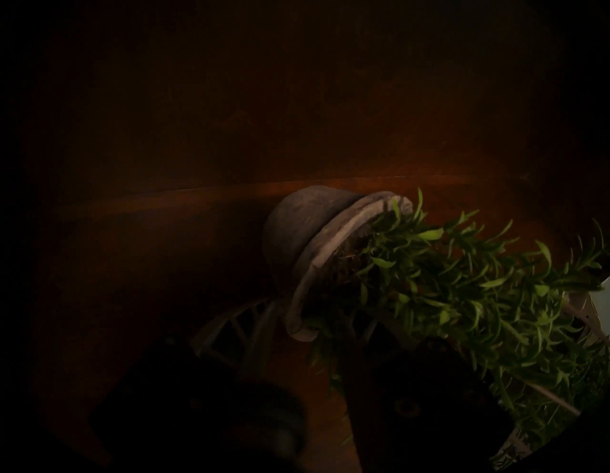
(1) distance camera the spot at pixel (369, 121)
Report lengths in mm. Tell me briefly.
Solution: Relative to the camera, the spot at pixel (369, 121) sits at a depth of 205 mm.
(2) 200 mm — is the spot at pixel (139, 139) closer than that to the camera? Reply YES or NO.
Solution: YES
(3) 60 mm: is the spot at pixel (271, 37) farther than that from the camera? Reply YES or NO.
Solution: YES
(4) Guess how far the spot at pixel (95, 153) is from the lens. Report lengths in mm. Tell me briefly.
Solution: Looking through the camera, the spot at pixel (95, 153) is about 140 mm away.
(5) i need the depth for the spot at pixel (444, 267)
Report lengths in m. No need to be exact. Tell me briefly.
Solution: The range from the camera to the spot at pixel (444, 267) is 0.11 m.
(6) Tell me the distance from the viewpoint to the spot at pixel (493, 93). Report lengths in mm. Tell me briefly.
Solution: Along the camera's viewing axis, the spot at pixel (493, 93) is 213 mm out.
